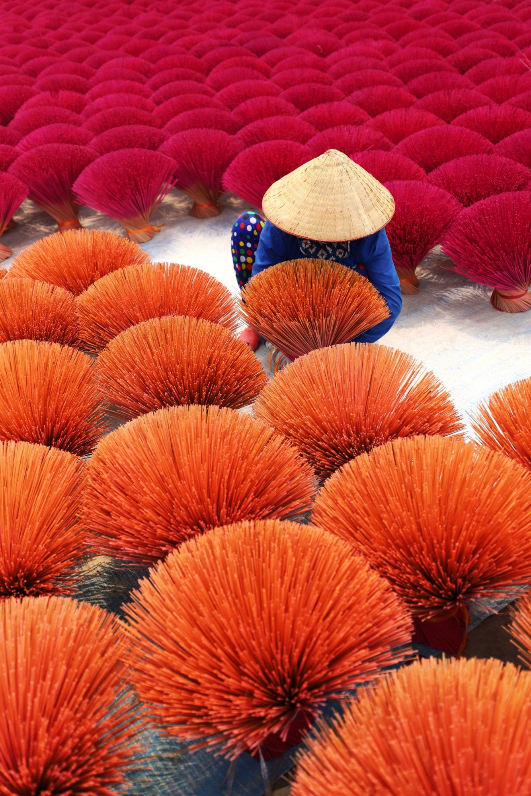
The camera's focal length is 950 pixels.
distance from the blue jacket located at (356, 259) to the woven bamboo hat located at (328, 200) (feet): 1
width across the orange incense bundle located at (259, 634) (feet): 2
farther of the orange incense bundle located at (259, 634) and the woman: woman
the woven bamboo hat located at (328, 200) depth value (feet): 9
